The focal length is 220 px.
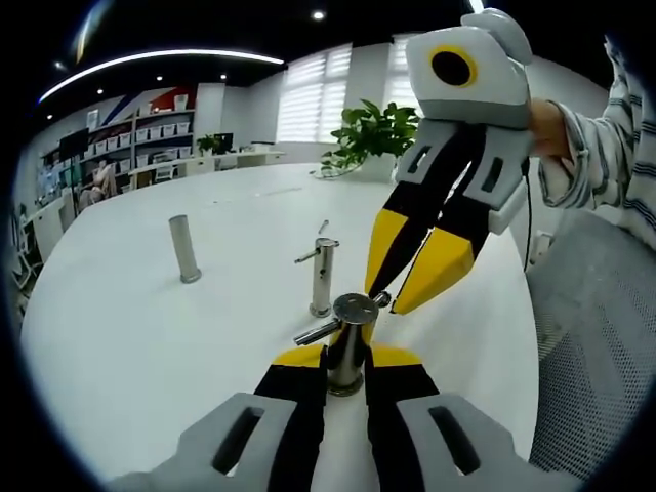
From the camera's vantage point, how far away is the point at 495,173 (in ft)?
0.30

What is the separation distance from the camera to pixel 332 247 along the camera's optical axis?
0.14 m

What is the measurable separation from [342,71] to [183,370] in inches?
141.62

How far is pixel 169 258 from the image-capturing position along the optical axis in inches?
8.04

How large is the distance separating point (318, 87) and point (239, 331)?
3769 millimetres

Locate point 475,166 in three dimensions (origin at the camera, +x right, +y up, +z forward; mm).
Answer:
(75, 47, 99)

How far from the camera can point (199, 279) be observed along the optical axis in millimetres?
184

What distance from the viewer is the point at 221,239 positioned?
0.867 ft

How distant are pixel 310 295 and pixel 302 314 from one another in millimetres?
25

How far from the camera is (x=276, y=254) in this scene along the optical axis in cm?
24.6

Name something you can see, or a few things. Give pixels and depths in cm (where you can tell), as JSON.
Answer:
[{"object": "fitted cotter pin", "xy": [304, 257], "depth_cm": 13.4}, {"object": "bare metal pin", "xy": [186, 249], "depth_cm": 16.5}, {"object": "white table", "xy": [154, 349]}]

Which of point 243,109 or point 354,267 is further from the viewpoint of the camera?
point 243,109

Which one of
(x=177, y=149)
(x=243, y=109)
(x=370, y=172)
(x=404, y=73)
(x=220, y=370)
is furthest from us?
(x=243, y=109)

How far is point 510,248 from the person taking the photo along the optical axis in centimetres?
36.9

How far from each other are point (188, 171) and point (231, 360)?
9.390 ft

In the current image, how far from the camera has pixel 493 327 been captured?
0.16 meters

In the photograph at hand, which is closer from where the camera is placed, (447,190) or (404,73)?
(447,190)

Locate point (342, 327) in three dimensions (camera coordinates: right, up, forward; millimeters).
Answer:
(0, -32, 86)
